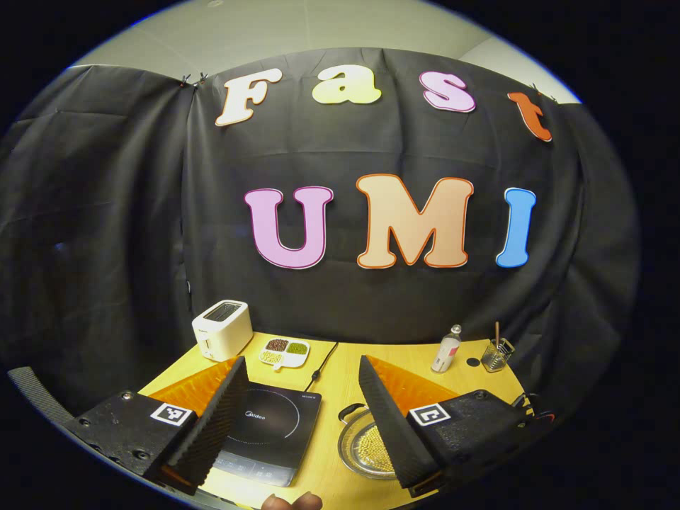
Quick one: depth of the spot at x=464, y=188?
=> 22.7 inches
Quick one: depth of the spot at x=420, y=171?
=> 22.9 inches
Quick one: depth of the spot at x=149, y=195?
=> 22.9 inches
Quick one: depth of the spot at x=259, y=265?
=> 28.4 inches
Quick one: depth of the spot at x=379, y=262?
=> 26.2 inches
